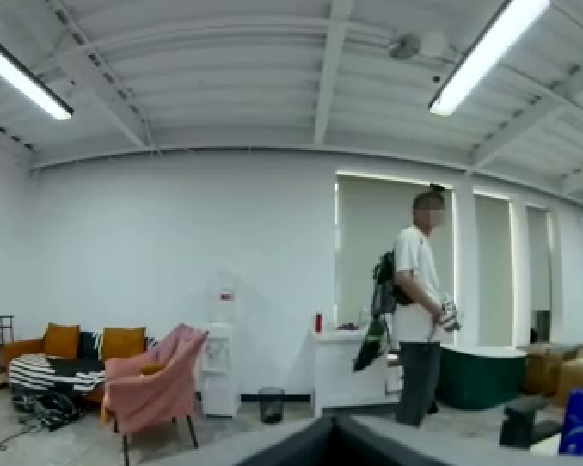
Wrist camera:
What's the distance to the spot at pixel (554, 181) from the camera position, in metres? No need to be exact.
2.53 m

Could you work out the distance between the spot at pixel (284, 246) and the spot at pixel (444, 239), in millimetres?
1812 mm

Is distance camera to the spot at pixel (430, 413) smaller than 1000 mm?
No

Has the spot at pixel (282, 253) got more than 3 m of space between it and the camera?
No

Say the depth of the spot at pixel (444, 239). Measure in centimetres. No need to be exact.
268 cm

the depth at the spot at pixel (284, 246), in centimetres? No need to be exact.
252 cm

